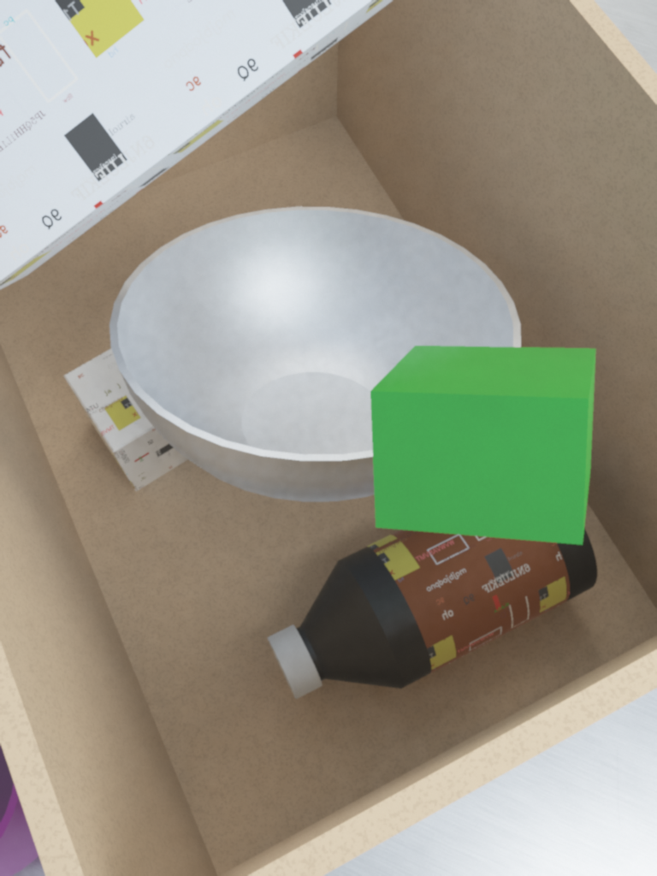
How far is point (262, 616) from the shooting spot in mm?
434

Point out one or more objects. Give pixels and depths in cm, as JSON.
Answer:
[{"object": "block", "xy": [485, 441], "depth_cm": 23.8}]

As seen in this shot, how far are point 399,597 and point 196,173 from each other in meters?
0.31

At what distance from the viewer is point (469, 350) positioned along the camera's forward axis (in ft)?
0.93

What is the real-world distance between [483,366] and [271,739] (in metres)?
0.23

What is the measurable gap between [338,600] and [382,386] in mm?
161

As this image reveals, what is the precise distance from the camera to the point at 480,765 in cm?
20.5

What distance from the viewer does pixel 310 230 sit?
41.8 centimetres

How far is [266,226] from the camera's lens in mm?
413

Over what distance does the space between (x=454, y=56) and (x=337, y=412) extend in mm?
167

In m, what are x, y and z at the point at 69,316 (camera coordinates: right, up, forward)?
(-0.148, 0.070, 0.500)

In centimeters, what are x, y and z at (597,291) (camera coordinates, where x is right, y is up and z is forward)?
(11.2, 6.1, 36.3)

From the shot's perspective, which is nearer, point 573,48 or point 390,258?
point 573,48

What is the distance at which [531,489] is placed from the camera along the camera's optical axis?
0.24m

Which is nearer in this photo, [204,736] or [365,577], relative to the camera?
[365,577]

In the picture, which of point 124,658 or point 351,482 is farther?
point 124,658

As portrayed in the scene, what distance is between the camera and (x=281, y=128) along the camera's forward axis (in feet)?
1.79

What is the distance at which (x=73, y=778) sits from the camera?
0.734ft
